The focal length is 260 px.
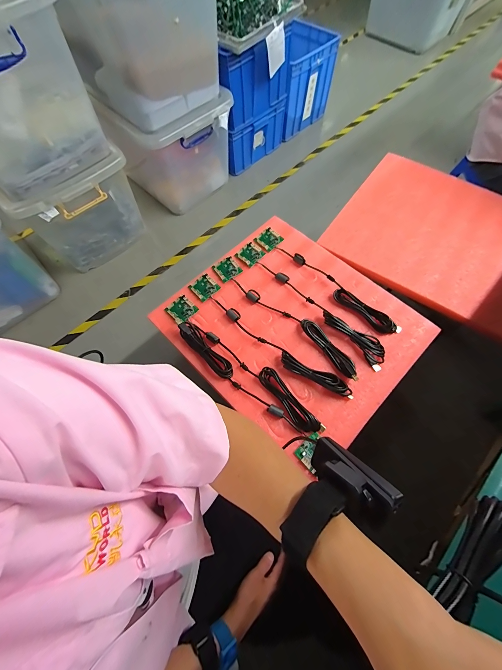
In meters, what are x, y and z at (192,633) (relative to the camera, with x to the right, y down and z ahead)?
(-0.077, 0.396, 0.352)

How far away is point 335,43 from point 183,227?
133.2 cm

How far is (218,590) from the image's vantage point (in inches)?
15.24

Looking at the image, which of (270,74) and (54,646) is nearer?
(54,646)

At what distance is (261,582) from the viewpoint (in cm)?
41.1

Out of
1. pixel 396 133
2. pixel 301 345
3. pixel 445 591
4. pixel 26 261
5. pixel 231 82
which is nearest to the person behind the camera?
pixel 445 591

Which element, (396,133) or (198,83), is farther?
(396,133)

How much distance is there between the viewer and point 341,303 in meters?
0.617

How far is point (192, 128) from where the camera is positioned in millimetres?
1116

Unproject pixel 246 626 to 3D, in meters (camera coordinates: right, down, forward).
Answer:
(-0.006, 0.403, 0.366)

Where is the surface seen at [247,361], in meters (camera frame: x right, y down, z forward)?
(-0.008, 0.057, 0.571)

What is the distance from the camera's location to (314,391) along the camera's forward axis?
541 millimetres

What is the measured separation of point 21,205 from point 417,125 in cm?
210.4

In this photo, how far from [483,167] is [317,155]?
1.004m

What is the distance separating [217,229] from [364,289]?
98.2cm

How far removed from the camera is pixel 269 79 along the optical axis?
1246 mm

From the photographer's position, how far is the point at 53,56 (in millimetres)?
751

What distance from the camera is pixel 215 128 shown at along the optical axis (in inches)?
46.16

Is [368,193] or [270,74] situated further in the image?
[270,74]

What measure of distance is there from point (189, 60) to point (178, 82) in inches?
2.97

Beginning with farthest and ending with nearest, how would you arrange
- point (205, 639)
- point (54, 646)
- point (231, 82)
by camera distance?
point (231, 82) > point (205, 639) > point (54, 646)

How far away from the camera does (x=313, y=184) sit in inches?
59.82

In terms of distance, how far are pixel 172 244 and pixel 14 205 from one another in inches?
30.35
